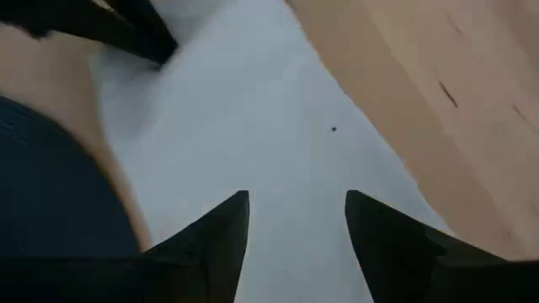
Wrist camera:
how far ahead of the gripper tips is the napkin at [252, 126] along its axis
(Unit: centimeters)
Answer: The napkin at [252, 126]: 7.1 cm.
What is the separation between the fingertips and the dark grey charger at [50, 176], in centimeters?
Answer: Around 16.6 cm to the dark grey charger at [50, 176].
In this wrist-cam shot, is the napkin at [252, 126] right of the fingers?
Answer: Nope
